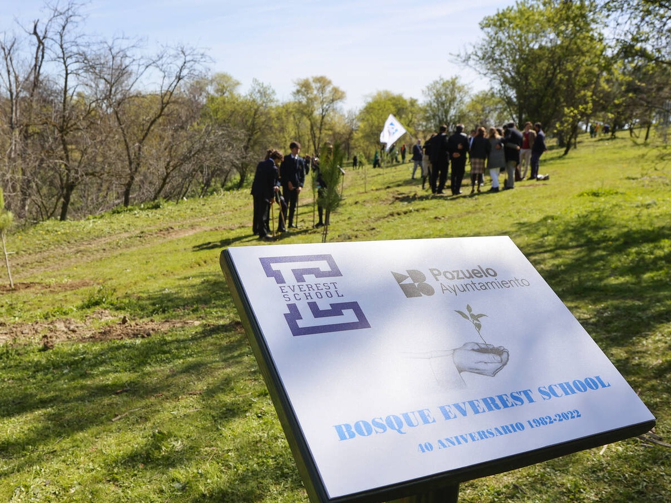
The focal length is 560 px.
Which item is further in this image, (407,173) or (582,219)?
(407,173)

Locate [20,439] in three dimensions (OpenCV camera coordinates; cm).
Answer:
(-273, 163, 469)

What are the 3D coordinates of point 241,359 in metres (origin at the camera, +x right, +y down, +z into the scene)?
(-1.10, 1.25, 6.43)

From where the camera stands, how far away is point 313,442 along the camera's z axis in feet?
5.66

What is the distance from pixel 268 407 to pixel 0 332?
499 cm

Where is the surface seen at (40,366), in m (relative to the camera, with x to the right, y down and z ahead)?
(-3.53, 1.37, 6.49)

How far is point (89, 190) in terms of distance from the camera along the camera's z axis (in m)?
26.3

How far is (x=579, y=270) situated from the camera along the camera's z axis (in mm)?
9433

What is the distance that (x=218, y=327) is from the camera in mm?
7644

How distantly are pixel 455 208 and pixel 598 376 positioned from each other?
13731 millimetres

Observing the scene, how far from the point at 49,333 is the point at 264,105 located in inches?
1504

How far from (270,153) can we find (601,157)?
71.9 feet

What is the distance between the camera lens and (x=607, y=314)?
742 cm

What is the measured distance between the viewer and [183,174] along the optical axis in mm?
28413

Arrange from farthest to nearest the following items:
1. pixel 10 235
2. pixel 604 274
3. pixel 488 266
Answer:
pixel 10 235 > pixel 604 274 > pixel 488 266

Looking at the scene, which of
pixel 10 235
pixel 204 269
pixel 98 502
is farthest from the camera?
pixel 10 235

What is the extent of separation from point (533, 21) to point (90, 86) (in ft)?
76.9

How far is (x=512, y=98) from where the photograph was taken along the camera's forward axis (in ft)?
118

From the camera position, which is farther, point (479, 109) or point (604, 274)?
point (479, 109)

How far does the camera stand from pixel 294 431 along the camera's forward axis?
1765 mm

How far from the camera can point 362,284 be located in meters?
2.37

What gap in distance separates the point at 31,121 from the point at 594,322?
68.2ft

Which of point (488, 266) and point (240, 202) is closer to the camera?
point (488, 266)
